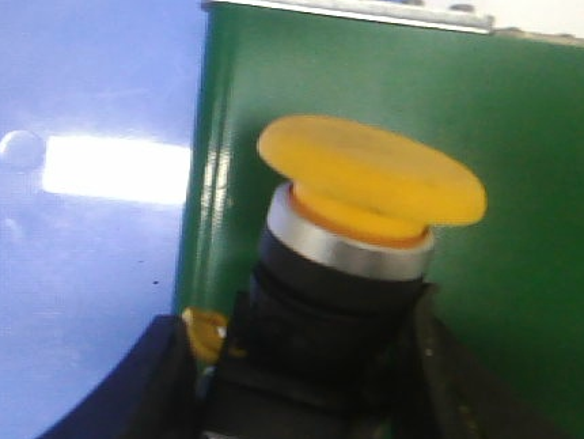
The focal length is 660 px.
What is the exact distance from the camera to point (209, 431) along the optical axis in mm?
113

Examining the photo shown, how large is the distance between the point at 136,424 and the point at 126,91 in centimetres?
18.6

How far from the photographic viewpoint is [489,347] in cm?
19.2

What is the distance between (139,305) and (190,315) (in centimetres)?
13.3

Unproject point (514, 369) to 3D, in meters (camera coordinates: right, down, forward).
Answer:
(0.064, 0.043, 0.192)

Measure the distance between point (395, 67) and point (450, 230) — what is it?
48 mm

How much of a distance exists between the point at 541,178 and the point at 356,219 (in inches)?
3.92

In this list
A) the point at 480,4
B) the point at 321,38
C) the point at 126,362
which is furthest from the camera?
the point at 480,4

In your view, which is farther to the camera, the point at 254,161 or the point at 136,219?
the point at 136,219

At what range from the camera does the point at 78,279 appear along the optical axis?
251 millimetres

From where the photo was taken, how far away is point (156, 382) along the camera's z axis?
0.315ft

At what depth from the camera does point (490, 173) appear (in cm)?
18.8

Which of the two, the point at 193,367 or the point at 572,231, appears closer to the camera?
the point at 193,367

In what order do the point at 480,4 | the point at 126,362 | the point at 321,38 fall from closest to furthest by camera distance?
the point at 126,362 → the point at 321,38 → the point at 480,4

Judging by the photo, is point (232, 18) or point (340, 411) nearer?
point (340, 411)

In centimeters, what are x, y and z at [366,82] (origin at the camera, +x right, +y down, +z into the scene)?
(2.1, -3.8, 18.5)

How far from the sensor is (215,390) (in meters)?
0.114

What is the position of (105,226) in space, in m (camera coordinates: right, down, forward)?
(-0.070, 0.003, 0.251)

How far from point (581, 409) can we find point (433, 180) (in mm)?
119

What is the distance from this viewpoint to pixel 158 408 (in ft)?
0.301

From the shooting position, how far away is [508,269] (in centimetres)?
19.0

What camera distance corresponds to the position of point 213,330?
12.5cm

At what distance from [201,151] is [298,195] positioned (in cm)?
8.2
